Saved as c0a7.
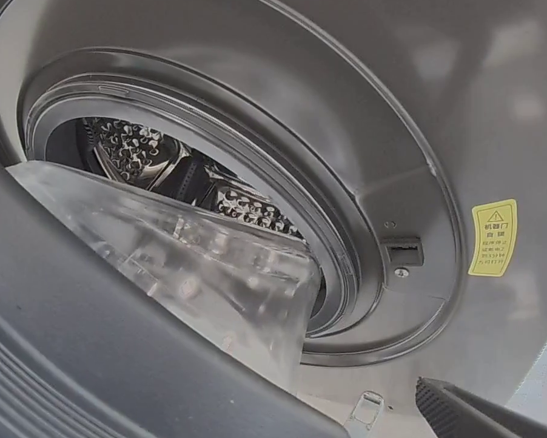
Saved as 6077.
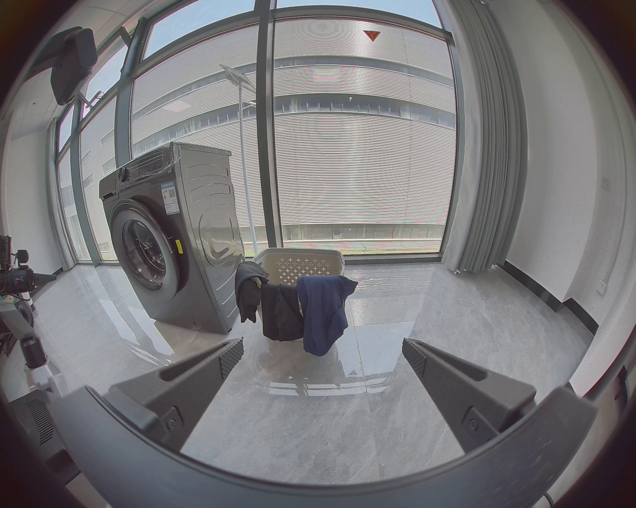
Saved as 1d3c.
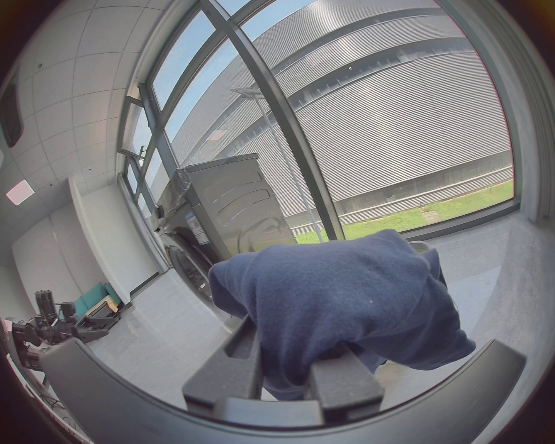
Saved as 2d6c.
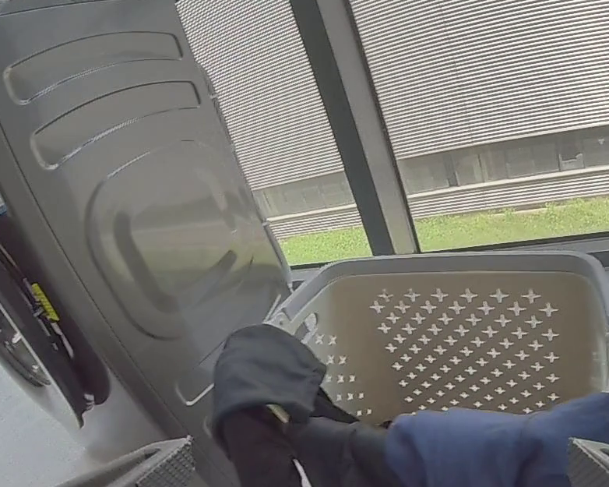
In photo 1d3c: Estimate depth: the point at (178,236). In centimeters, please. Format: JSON {"answer_cm": 52.0}
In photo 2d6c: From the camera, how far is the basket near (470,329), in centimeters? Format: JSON {"answer_cm": 51.1}
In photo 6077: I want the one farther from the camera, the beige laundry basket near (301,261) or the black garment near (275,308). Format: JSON {"answer": "beige laundry basket"}
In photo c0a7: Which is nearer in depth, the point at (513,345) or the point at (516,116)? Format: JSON {"answer": "point at (516,116)"}
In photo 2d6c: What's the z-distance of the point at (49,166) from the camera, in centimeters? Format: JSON {"answer_cm": 44.7}
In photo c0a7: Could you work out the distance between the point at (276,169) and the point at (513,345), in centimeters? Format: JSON {"answer_cm": 21.7}
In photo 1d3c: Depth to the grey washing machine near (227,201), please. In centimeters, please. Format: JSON {"answer_cm": 50.1}
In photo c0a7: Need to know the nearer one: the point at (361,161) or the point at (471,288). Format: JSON {"answer": "point at (361,161)"}
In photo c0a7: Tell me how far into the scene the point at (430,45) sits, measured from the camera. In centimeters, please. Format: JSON {"answer_cm": 8.3}
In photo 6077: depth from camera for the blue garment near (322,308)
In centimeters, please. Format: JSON {"answer_cm": 54.5}
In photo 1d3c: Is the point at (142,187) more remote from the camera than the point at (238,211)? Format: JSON {"answer": true}
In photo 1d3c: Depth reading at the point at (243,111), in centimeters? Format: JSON {"answer_cm": 97.0}
